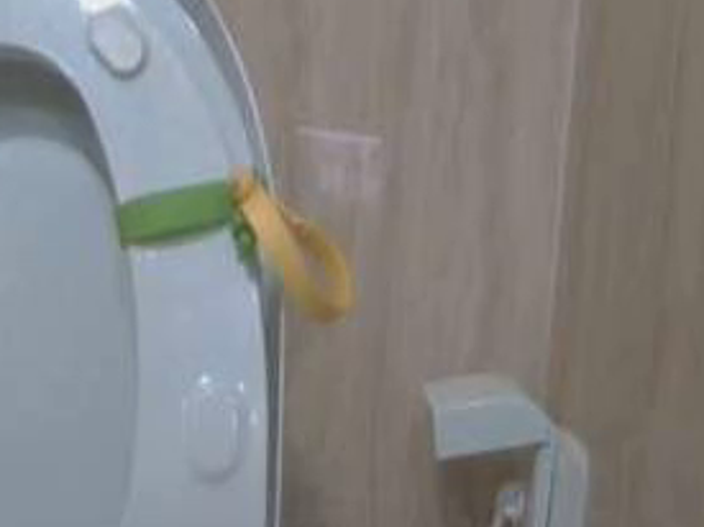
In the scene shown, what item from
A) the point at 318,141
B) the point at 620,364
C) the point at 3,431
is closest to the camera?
the point at 3,431

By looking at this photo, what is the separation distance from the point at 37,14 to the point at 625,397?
1.664 feet

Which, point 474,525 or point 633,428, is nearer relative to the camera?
point 633,428

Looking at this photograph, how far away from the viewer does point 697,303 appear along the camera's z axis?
59.6cm

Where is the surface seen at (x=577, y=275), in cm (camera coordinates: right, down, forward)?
(23.9, 0.9, 84.9)

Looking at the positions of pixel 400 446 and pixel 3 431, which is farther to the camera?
pixel 400 446

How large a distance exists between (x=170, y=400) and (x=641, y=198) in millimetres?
420

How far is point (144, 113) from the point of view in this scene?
58.4 cm

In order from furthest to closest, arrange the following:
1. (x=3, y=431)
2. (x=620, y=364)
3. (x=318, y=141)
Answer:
1. (x=318, y=141)
2. (x=620, y=364)
3. (x=3, y=431)

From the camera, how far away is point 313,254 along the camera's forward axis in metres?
0.552

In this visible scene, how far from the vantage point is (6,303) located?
0.601m

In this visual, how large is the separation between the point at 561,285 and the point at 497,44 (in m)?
0.210

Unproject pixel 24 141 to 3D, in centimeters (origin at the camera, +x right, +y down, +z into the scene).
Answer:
(-21.8, -6.1, 61.4)

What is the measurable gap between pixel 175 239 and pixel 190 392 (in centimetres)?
7.7

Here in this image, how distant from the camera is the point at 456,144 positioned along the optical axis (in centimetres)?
90.3

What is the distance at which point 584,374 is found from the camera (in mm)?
803

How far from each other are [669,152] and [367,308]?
1.165 ft

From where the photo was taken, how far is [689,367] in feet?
1.971

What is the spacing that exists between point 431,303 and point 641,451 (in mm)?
292

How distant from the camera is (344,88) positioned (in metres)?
0.895

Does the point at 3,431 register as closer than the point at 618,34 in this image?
Yes

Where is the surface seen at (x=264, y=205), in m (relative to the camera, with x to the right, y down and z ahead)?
(-0.052, -0.027, 0.545)

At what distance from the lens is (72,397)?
592 millimetres
